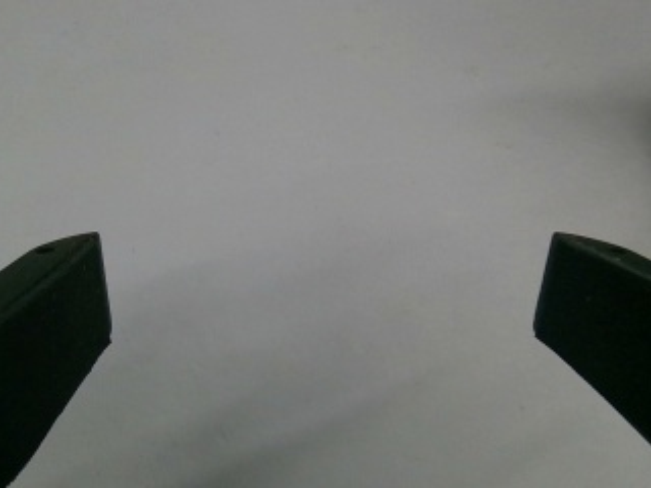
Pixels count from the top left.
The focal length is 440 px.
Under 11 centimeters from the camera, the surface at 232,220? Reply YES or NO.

NO.

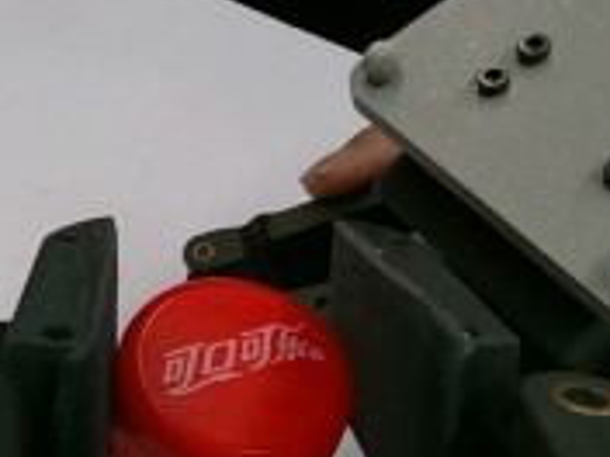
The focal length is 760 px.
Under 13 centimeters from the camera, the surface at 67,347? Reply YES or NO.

YES.

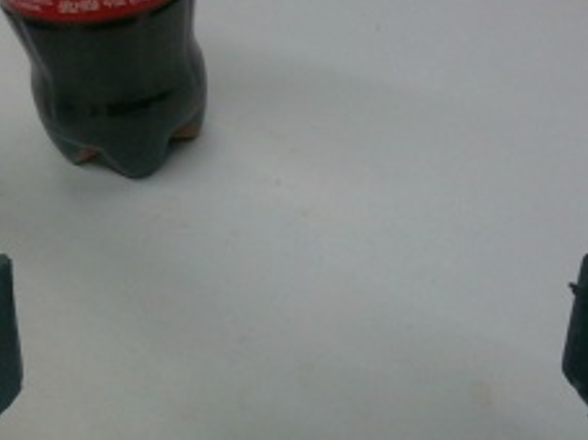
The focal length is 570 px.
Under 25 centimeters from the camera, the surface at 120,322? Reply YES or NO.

YES.

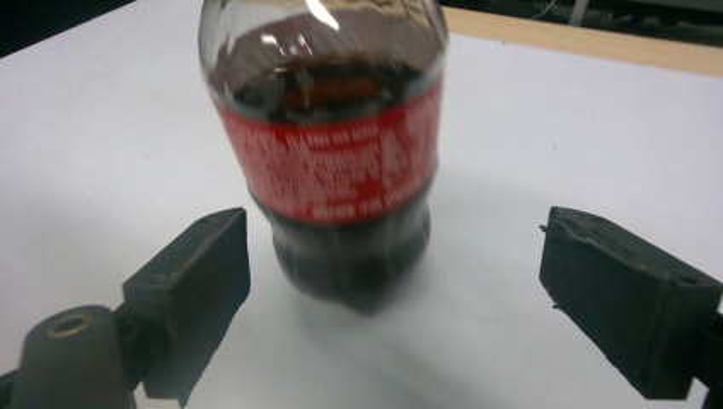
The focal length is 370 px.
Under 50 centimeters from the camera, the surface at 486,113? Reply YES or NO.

YES.

